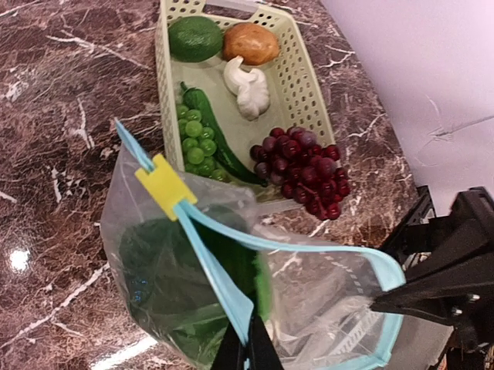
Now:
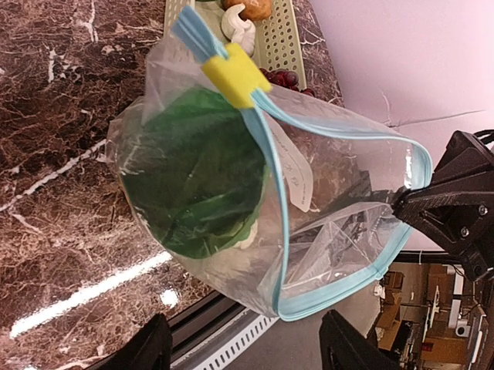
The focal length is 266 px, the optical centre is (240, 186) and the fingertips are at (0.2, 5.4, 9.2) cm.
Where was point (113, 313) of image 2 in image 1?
out of view
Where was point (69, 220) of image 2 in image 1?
[104, 323]
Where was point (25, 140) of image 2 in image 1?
[50, 261]
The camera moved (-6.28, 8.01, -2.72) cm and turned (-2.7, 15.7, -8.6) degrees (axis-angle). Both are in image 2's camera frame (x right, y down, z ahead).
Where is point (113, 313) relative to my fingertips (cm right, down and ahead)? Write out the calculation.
Match in image 1: out of view, so can't triangulate
Depth by eye ≈ 24.1 cm
Right of the camera ≈ -13.7 cm
Down from the camera ≈ 13.8 cm
Offset = (right, down, depth) - fingertips = (-13.7, 13.8, 24.1) - (0.2, 5.4, 9.2) = (-13.9, 8.4, 14.9) cm
Between the fingers? no
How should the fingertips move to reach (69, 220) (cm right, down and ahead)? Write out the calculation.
Match in image 1: (104, 323)
Lens distortion: too large to triangulate
Depth by eye ≈ 22.1 cm
Right of the camera ≈ -16.8 cm
Down from the camera ≈ 3.4 cm
Offset = (right, down, depth) - fingertips = (-16.8, 3.4, 22.1) - (0.2, 5.4, 9.2) = (-17.0, -2.0, 12.9) cm
Between the fingers? no
